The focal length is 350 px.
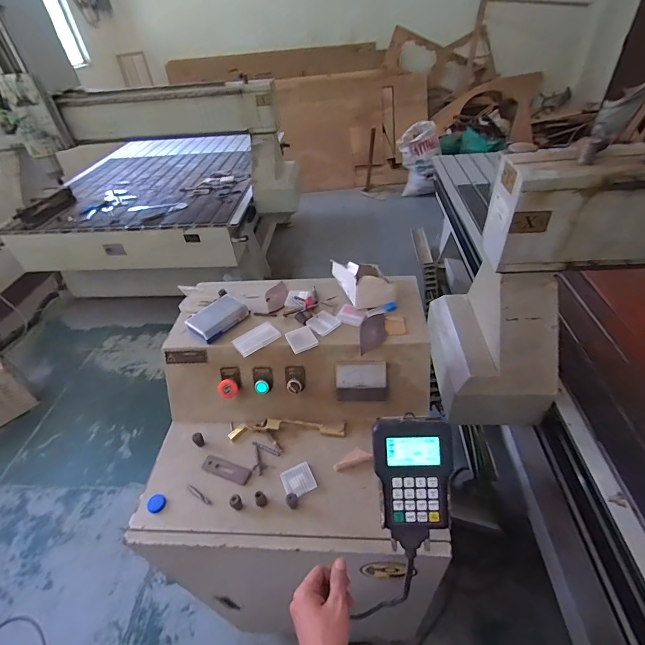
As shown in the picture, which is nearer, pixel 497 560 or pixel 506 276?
pixel 506 276

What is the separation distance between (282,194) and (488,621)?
2.12 meters

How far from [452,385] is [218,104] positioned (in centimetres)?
202.3

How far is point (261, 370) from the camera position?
0.73 meters

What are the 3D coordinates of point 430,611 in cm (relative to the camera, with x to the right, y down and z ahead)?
(35.3, 94.6, 116.1)

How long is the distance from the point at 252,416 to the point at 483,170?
2.15 meters

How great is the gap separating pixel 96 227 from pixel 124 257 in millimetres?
214

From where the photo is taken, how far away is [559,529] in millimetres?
1098

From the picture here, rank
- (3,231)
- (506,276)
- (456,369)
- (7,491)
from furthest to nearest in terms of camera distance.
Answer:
(3,231)
(7,491)
(456,369)
(506,276)

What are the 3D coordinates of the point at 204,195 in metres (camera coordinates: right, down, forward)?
(-0.734, -0.792, 2.210)

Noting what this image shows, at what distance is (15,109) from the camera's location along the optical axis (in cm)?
195.2

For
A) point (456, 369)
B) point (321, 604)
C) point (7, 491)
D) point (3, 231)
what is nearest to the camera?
point (321, 604)

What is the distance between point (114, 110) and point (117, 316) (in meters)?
1.30

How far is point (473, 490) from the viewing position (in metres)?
1.37

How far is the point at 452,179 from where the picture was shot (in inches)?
85.71

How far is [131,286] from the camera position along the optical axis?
2.52 metres

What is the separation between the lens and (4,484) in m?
1.69

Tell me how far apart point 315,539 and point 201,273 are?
2056 millimetres

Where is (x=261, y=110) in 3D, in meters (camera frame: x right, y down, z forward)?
(-0.345, -1.209, 2.020)

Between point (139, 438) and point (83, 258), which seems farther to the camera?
point (83, 258)

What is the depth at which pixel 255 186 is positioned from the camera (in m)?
2.13

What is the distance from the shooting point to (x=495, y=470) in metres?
1.35

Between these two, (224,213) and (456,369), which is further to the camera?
(224,213)
